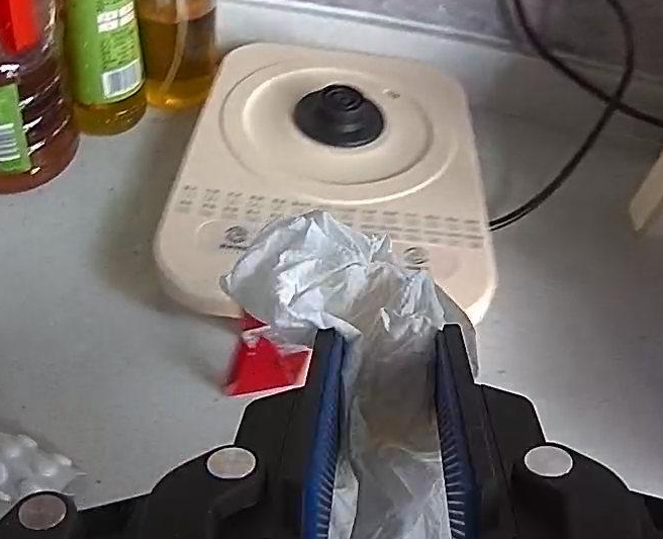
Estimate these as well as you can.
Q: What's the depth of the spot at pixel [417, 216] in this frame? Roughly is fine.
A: ~324 millimeters
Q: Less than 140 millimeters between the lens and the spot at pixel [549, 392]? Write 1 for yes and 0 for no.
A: 0
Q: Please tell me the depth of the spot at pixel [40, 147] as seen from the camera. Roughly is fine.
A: ~327 millimeters
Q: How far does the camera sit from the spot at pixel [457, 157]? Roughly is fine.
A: ~359 millimeters
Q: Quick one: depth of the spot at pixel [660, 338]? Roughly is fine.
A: ~317 millimeters
